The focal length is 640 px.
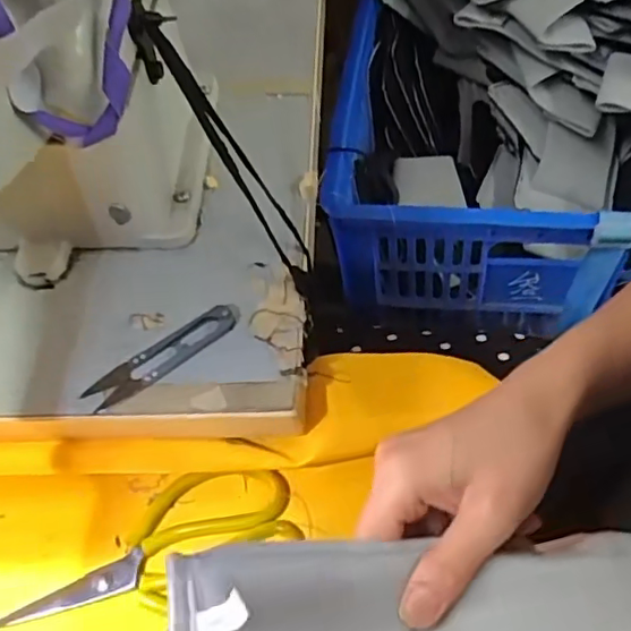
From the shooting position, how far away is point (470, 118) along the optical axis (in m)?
0.846

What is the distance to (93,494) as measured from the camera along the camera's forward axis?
0.463 m

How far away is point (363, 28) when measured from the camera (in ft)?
2.567

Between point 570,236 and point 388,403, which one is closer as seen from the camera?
point 388,403

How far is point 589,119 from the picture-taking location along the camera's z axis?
0.735 m

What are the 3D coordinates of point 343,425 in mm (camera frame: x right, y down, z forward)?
(20, 74, 430)

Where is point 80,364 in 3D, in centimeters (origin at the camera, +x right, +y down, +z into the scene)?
(-14.8, 3.1, 42.6)

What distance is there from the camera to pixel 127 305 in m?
0.447

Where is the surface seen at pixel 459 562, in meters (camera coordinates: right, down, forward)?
(0.063, 0.107, 0.274)

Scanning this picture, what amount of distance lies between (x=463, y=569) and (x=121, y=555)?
248 mm

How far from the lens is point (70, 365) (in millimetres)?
425

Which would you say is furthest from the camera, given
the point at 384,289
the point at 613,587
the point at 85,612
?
the point at 384,289

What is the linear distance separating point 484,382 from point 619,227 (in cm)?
21.7

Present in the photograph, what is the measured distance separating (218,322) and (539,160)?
495 millimetres

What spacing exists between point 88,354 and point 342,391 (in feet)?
0.542

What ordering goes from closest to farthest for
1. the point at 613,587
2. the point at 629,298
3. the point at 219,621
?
the point at 219,621
the point at 613,587
the point at 629,298

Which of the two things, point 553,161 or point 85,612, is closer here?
point 85,612

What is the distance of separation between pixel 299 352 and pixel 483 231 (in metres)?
0.278

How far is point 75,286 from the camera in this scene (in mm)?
462

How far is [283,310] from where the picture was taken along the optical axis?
1.428 feet

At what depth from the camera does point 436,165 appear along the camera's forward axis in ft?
2.573

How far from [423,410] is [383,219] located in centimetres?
22.7

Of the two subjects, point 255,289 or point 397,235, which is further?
point 397,235
